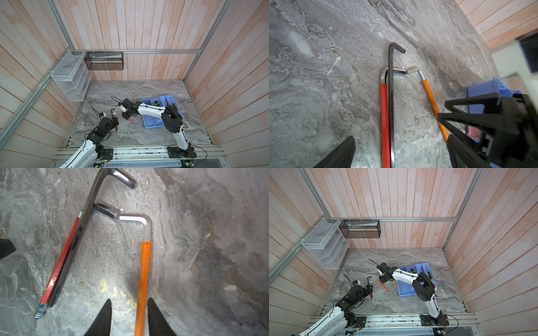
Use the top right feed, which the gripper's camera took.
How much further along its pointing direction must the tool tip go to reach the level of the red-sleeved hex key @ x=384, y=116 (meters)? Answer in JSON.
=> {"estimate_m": 0.048}
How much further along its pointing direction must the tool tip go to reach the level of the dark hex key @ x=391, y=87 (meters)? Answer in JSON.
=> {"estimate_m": 0.077}
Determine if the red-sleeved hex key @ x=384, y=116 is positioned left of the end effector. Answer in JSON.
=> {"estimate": true}
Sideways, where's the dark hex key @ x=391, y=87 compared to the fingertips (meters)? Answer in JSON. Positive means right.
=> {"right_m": -0.015}
